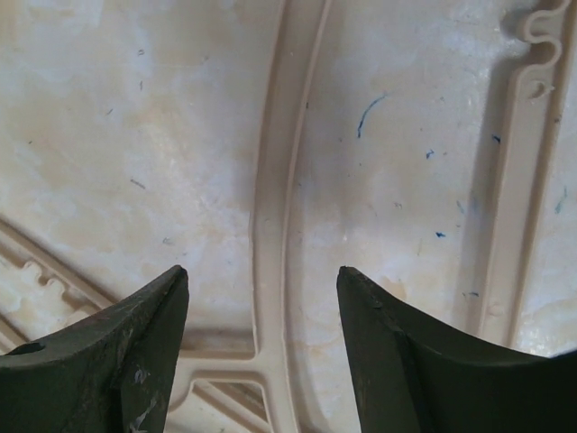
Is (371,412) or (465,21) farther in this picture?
(465,21)

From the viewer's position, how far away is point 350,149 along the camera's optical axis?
0.151 metres

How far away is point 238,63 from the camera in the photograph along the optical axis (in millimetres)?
142

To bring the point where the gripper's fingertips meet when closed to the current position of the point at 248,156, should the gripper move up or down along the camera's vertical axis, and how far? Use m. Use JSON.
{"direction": "up", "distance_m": 0.046}

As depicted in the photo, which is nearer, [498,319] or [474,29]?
[474,29]

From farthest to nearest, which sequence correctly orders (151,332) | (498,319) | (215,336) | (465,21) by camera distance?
(215,336) > (498,319) > (465,21) > (151,332)

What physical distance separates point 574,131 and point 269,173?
11.0 centimetres

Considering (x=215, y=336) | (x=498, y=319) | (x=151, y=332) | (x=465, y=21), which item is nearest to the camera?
(x=151, y=332)

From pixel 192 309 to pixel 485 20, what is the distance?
0.580 ft

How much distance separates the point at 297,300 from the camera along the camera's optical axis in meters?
0.189

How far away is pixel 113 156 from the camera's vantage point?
0.168 metres

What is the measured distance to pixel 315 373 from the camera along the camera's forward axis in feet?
0.692

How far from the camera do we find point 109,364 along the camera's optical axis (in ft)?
0.243

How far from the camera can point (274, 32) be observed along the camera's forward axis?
0.445 ft

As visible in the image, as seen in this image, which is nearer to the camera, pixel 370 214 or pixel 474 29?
pixel 474 29

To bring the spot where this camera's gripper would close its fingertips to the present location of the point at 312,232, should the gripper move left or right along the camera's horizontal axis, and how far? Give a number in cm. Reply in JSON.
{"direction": "right", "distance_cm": 1.9}

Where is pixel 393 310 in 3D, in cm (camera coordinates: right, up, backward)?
(2.6, -2.4, -9.9)

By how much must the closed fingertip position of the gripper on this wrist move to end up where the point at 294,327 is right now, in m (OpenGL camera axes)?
(0.012, -0.035, -0.049)

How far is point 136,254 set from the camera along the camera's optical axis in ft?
0.629

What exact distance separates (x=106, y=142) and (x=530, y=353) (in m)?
0.214

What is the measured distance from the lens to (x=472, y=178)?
149 millimetres

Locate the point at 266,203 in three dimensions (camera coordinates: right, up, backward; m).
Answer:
(-0.010, 0.006, -0.167)

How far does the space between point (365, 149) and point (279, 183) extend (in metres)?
0.037

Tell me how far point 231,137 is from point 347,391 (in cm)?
15.1

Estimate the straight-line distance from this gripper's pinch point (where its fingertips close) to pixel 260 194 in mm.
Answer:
35

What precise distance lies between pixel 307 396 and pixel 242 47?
0.185m

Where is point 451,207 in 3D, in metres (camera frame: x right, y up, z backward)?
(0.064, 0.004, -0.156)
